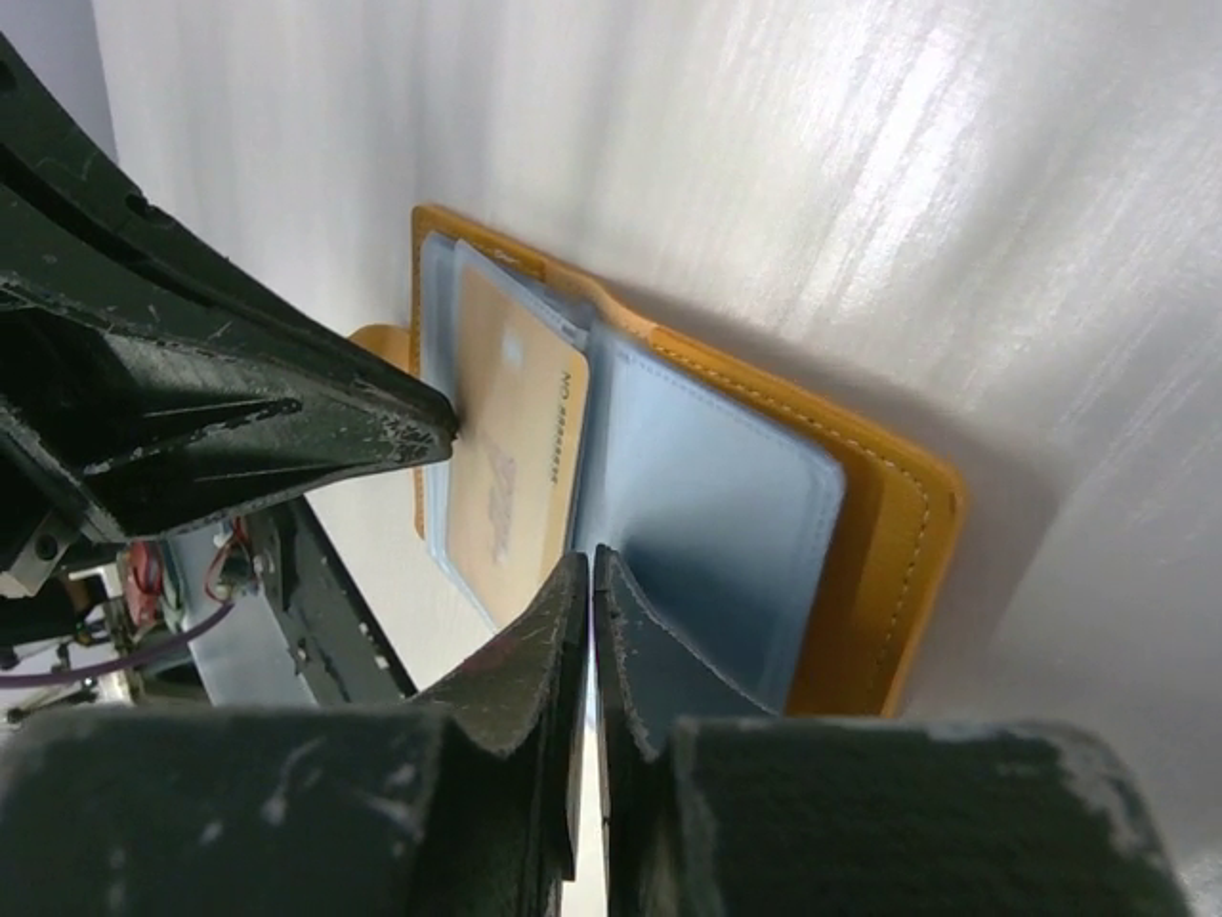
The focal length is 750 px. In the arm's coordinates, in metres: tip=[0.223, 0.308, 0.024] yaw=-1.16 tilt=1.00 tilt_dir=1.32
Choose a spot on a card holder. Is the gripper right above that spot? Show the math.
Card holder: pixel (905, 497)
Going straight down, the gripper lands at: (642, 548)
Error right in the image ≈ 0.058 m
Error up in the image ≈ 0.030 m
Image right, in the arm's axes = (cos(yaw), sin(yaw)) = (cos(-1.16), sin(-1.16)) = (0.399, -0.917)
Image up, in the arm's axes = (-sin(yaw), cos(yaw)) = (0.917, 0.399)
Move = error right * image right + error up * image up = 0.058 * (0.399, -0.917) + 0.030 * (0.917, 0.399) = (0.051, -0.041) m
Target = tip + move = (0.223, 0.308) + (0.051, -0.041) = (0.274, 0.267) m
Distance to move = sqrt(0.051^2 + (-0.041)^2) = 0.065 m
Lined up (within 0.02 m)? 0.065 >= 0.02, so no
